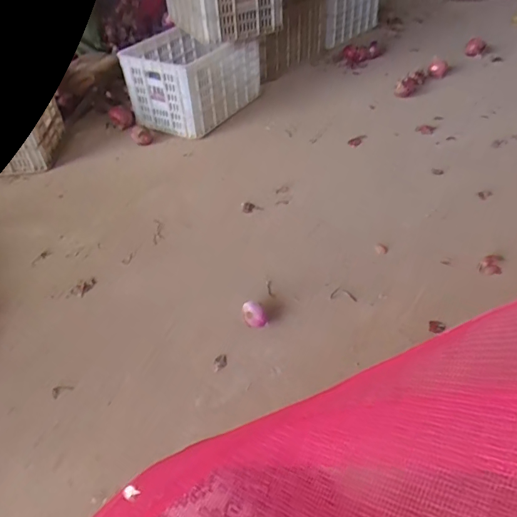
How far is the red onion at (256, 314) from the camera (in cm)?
104.4
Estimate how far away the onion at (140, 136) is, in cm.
170.4
